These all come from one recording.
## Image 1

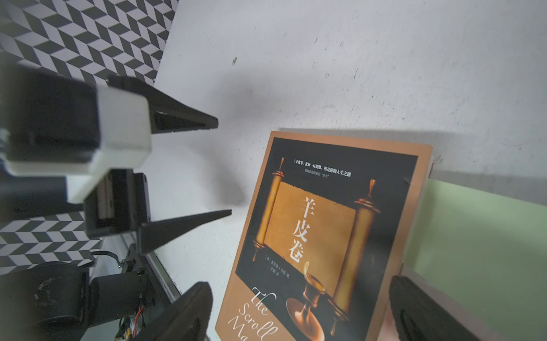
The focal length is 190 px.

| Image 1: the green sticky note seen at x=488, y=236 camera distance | 4.1 inches |
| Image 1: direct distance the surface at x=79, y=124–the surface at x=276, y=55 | 8.5 inches |
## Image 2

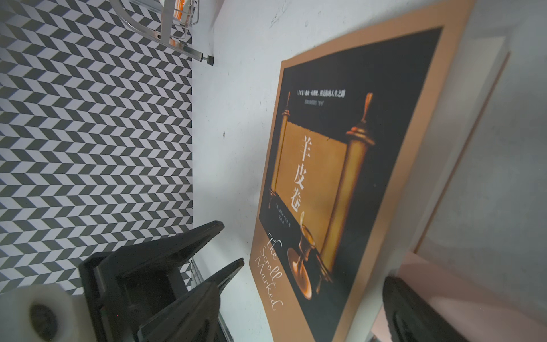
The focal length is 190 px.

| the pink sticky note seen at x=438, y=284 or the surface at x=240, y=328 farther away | The surface at x=240, y=328 |
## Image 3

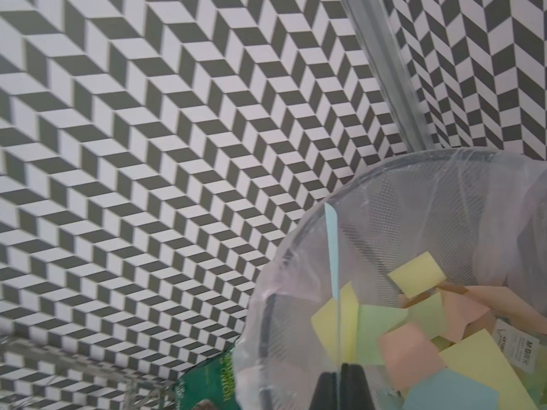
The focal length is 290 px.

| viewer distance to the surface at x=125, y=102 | 12.9 inches |
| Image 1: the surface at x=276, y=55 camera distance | 9.5 inches |
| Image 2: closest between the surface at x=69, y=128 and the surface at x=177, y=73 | The surface at x=69, y=128 |
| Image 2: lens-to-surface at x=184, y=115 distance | 24.5 inches |
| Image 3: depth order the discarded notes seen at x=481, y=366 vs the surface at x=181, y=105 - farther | The surface at x=181, y=105 |
